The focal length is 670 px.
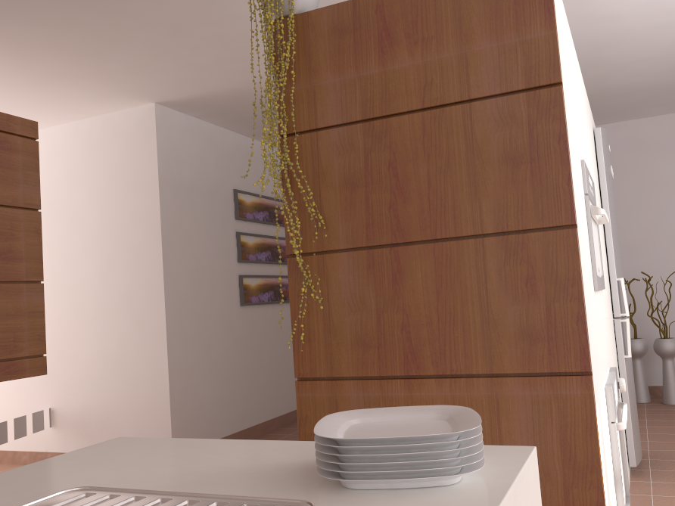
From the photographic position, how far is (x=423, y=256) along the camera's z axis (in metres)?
2.01

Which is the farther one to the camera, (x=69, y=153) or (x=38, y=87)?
(x=69, y=153)

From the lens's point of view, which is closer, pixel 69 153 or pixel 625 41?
pixel 625 41

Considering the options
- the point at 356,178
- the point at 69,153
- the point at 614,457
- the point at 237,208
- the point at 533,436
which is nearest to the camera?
the point at 533,436

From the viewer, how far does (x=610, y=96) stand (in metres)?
5.31

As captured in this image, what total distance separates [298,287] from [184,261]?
2.74 meters

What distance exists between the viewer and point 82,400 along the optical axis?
4.77m

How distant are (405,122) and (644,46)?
2918 mm

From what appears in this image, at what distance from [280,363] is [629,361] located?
3.04 m

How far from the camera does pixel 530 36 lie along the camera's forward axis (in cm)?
191

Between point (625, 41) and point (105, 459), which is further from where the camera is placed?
point (625, 41)

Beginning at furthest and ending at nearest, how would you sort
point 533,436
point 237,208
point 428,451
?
point 237,208 → point 533,436 → point 428,451

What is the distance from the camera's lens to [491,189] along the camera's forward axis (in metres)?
1.94

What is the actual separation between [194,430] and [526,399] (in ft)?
10.8

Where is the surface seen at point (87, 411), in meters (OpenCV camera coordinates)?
(-1.77, 1.13, 4.74)

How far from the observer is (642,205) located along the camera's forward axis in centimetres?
609

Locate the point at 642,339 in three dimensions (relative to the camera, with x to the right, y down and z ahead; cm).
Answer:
(261, 74, 578)

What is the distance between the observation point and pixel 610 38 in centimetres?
406

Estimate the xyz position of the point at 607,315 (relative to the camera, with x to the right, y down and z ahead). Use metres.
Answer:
(1.21, 0.28, 3.03)

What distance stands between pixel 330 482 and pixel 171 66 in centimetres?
351

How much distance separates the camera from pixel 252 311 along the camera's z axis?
553cm

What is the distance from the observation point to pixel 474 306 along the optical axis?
6.38ft

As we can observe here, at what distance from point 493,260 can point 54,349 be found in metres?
3.95
